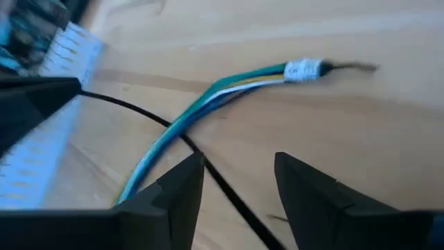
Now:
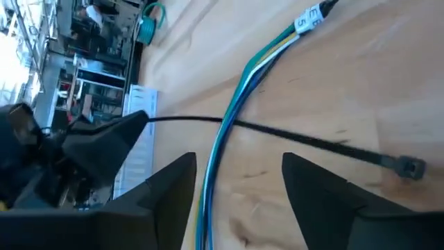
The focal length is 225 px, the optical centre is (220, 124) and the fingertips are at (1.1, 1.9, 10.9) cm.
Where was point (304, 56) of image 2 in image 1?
[282, 106]
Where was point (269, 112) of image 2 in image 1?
[224, 145]
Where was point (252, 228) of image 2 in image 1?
out of view
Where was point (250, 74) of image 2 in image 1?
[216, 90]
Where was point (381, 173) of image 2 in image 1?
out of view
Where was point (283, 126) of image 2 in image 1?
[225, 171]
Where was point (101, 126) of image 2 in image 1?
[12, 80]
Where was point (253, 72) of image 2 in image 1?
[221, 90]
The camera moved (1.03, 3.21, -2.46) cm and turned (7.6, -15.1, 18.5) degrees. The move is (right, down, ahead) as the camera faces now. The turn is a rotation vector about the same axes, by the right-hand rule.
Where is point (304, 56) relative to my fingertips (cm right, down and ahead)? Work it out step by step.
In image 1: (282, 106)
Lens distortion: small
Corrected for the turn = (282, 106) rotated by (-7.6, 15.1, -18.5) degrees = (345, 104)
Shift in y = 104 - 56 = 48 px
Pixels from centre = 104 - 124 = -20 px
Depth = (focal length · move down - pixels from centre · move ahead) / shift = (225 · 3.21 - (-20) · (-2.46)) / 48 = (722.25 - 49.2) / 48 = 673.05 / 48 = 14.0 cm
Right of the camera = (x - centre x) · depth / focal length = (304 - 220) · 14.0 / 225 = 5.2 cm
Down from the camera = (y - centre y) · depth / focal length = (56 - 124) · 14.0 / 225 = -4.2 cm
From the fingertips = (right, down, depth) - fingertips = (5.2, -4.2, 14.0) - (1.1, 1.9, 10.9) = (4.1, -6.1, 3.1) cm
Between the fingers? no
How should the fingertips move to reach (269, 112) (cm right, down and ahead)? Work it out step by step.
In image 1: (224, 145)
Lens distortion: small
Corrected for the turn = (224, 145) rotated by (-7.6, 15.1, -18.5) degrees = (297, 164)
Shift in y = 164 - 112 = 52 px
Pixels from centre = 164 - 124 = 40 px
Depth = (focal length · move down - pixels from centre · move ahead) / shift = (225 · 3.21 - 40 · (-2.46)) / 52 = (722.25 - (-98.4)) / 52 = 820.65 / 52 = 15.8 cm
Right of the camera = (x - centre x) · depth / focal length = (269 - 220) · 15.8 / 225 = 3.4 cm
Down from the camera = (y - centre y) · depth / focal length = (112 - 124) · 15.8 / 225 = -0.8 cm
From the fingertips = (right, down, depth) - fingertips = (3.4, -0.8, 15.8) - (1.1, 1.9, 10.9) = (2.3, -2.7, 4.9) cm
Between the fingers? no
